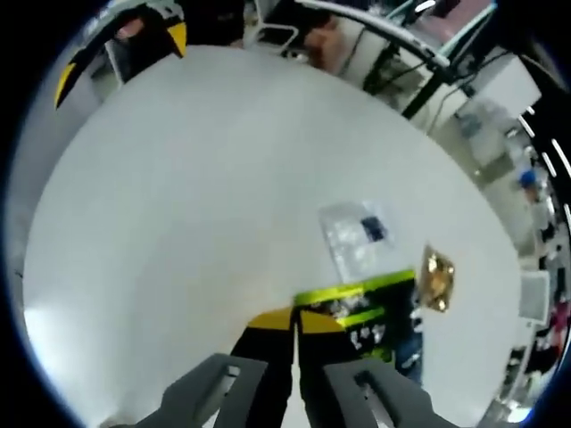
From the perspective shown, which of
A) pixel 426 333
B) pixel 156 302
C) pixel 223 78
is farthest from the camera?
pixel 223 78

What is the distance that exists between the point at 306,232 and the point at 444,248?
0.18 m

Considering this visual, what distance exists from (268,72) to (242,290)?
27.4 centimetres

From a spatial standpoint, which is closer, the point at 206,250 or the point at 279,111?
the point at 206,250

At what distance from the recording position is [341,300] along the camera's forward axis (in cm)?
13.2

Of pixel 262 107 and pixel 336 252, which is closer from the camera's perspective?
pixel 336 252

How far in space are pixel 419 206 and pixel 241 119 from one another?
0.21m

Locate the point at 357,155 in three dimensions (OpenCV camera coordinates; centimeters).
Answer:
(6.3, -7.1, 18.3)

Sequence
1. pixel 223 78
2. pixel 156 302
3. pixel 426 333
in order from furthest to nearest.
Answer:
pixel 223 78 → pixel 426 333 → pixel 156 302

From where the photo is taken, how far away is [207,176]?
0.14 meters

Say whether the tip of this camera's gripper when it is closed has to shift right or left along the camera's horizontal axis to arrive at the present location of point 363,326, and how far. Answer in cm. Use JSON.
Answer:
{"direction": "right", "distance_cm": 4.1}

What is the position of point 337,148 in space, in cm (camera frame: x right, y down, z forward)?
(4.1, -7.6, 17.9)

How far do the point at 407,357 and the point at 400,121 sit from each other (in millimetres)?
316

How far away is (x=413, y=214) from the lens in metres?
0.18

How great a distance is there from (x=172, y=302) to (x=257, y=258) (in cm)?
7.2

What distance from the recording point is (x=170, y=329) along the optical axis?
9.7 cm

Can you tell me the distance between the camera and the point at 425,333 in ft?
0.45

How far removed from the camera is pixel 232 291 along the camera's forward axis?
118 millimetres

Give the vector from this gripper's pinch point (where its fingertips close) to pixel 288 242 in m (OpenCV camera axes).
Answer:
(-0.017, -0.042, 0.010)

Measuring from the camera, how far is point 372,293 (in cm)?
13.9

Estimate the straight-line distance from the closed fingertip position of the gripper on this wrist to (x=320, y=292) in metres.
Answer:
0.008

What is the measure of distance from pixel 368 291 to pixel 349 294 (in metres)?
0.02

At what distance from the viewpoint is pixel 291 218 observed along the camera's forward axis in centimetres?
14.4

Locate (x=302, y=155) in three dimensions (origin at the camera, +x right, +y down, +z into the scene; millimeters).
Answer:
(5, -62, 166)

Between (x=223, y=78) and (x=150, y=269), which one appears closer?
(x=150, y=269)

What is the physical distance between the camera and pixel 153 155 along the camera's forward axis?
13.2 cm

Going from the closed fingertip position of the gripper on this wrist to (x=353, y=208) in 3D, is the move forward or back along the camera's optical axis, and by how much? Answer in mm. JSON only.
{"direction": "forward", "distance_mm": 33}
